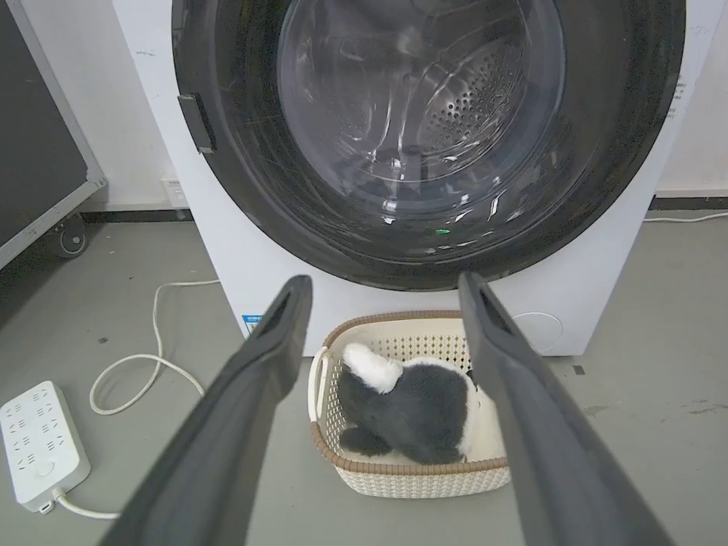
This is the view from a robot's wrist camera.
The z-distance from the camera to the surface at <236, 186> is 18in.
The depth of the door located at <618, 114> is 13in.
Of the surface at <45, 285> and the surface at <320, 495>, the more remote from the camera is the surface at <45, 285>.
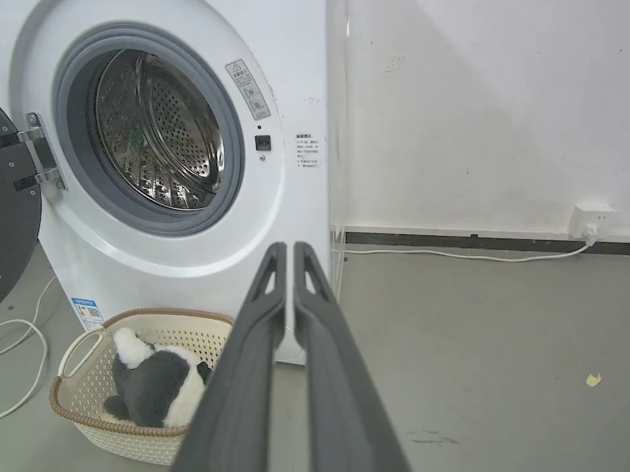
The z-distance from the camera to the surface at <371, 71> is 34in.
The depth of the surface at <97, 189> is 21in.
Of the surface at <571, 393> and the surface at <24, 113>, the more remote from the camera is the surface at <571, 393>.
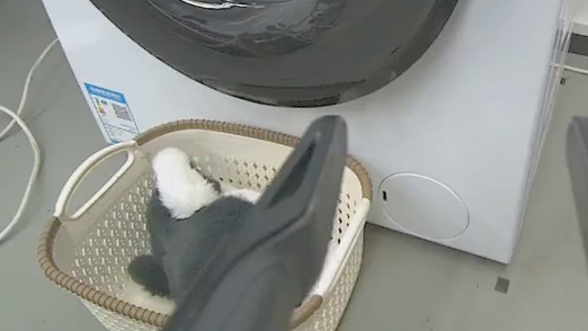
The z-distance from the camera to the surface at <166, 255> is 26in.
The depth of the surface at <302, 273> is 4in.
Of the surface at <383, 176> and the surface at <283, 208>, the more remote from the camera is the surface at <383, 176>.
